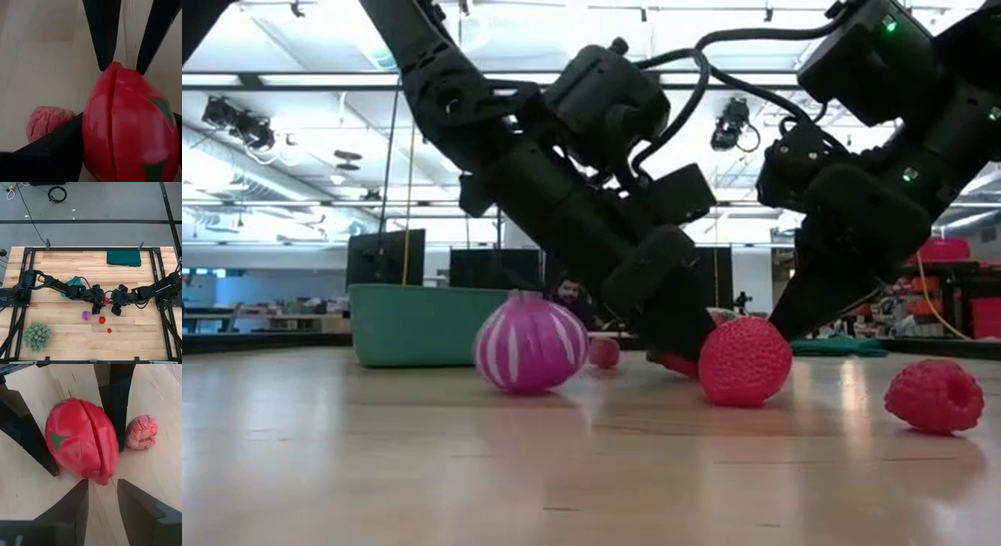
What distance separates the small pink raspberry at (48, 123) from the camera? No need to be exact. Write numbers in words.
Ninety-six millimetres

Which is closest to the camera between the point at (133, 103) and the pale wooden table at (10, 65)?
The point at (133, 103)

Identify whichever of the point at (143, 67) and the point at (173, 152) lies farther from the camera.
The point at (143, 67)

